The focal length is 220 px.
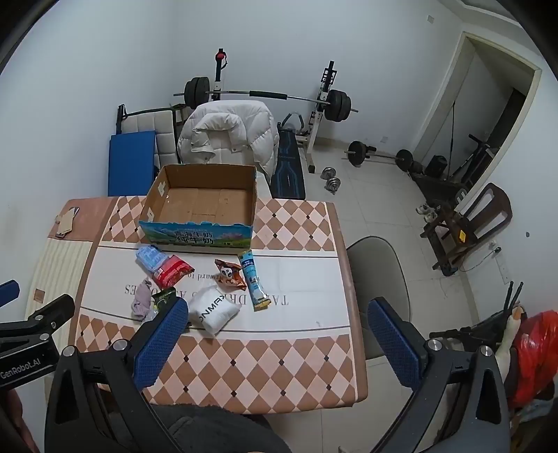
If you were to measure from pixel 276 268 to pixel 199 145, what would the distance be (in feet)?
2.81

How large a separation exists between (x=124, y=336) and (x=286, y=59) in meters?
2.25

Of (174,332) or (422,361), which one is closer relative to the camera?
(422,361)

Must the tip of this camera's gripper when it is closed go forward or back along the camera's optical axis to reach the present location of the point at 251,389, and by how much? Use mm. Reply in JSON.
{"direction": "forward", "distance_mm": 276}

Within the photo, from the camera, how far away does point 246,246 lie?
24.08 inches

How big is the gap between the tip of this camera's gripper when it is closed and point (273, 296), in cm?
44.0

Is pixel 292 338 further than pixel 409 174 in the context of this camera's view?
No

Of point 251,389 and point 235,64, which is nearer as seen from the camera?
point 251,389

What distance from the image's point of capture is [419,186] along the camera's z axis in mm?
2254

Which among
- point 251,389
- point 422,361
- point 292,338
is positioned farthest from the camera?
point 292,338

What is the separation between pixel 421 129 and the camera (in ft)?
6.75

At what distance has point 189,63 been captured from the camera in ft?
4.56

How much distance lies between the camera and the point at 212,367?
1.385ft

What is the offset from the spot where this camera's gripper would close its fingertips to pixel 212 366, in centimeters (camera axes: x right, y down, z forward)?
(-15.3, 26.9, 29.5)

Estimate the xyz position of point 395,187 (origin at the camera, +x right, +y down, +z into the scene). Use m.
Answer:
(1.338, -0.548, 2.131)

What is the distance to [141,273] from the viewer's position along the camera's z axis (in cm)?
52.4

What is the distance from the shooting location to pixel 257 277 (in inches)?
21.97

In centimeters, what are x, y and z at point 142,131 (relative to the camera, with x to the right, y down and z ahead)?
(-75.6, -59.0, 93.2)

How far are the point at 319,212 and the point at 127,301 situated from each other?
68.1 cm

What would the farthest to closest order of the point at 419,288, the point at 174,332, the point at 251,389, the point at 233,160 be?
the point at 419,288 > the point at 233,160 > the point at 251,389 > the point at 174,332

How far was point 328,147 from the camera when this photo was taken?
233.4 centimetres

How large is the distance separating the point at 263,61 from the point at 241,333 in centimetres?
212.1

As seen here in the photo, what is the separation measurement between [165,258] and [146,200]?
18.2 centimetres

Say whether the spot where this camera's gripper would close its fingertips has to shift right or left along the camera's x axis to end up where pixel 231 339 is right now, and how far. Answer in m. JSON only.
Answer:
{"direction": "left", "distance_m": 0.112}

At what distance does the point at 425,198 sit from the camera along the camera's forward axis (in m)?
2.13

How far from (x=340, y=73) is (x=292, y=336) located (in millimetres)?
2245

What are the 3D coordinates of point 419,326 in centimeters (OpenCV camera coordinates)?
(105.2, 66.3, 123.5)
